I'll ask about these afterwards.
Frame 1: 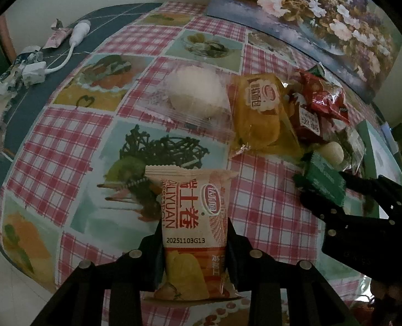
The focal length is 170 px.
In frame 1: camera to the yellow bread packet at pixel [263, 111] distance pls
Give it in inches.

5.3 in.

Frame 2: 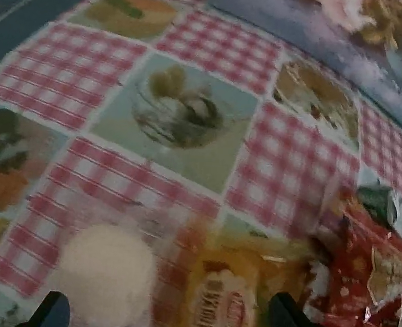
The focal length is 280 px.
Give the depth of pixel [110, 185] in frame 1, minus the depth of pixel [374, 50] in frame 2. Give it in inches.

-6.7 in.

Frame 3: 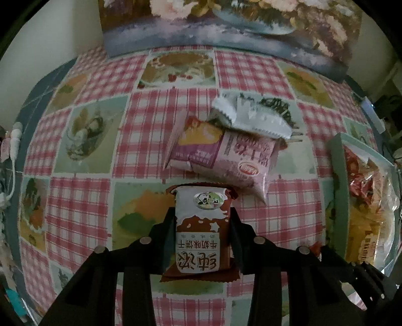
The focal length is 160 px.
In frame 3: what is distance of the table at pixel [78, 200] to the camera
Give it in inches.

5.4 in.

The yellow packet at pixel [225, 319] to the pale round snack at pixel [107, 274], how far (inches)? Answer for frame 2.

2.4 in.

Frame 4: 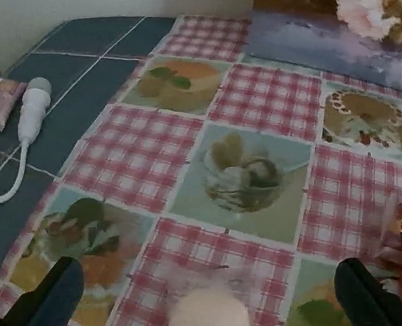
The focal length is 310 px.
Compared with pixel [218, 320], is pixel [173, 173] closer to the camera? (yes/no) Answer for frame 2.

No.

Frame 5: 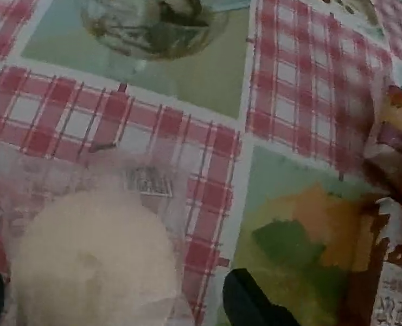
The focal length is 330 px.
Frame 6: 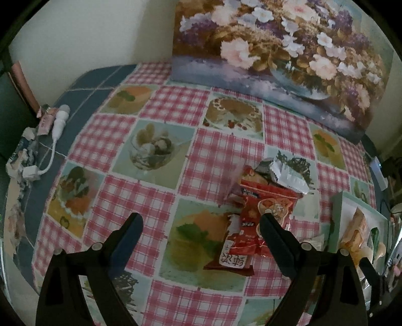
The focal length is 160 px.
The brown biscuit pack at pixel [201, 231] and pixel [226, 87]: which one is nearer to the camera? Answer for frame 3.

The brown biscuit pack at pixel [201, 231].

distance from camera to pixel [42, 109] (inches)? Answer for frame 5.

5.3 in.

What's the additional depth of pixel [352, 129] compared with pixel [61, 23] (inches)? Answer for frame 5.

1.2 in.

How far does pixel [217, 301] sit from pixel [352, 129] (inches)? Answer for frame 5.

5.0 in.

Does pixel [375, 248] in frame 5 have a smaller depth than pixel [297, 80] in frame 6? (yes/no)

Yes.

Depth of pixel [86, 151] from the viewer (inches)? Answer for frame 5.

5.3 in.

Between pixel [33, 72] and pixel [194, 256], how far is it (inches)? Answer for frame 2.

8.7 in.

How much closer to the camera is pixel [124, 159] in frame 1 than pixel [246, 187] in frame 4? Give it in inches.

5.5 in.

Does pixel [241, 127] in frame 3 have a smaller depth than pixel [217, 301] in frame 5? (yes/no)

Yes.

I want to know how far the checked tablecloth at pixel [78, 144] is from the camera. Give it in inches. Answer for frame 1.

5.4 in.

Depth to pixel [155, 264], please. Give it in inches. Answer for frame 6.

6.5 in.

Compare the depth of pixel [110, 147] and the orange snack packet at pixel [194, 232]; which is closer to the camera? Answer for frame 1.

The orange snack packet at pixel [194, 232].

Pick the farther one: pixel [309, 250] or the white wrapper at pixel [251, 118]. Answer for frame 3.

The white wrapper at pixel [251, 118].

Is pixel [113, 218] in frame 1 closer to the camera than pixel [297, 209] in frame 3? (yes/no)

Yes.

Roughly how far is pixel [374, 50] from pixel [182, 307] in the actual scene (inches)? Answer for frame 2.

14.9 in.

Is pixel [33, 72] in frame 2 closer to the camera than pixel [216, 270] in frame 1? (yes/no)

No.

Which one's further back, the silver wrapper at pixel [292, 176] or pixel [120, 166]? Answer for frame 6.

Pixel [120, 166].

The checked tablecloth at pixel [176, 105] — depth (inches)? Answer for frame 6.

11.3 in.

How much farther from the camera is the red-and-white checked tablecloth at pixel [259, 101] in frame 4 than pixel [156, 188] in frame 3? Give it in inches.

8.1 in.

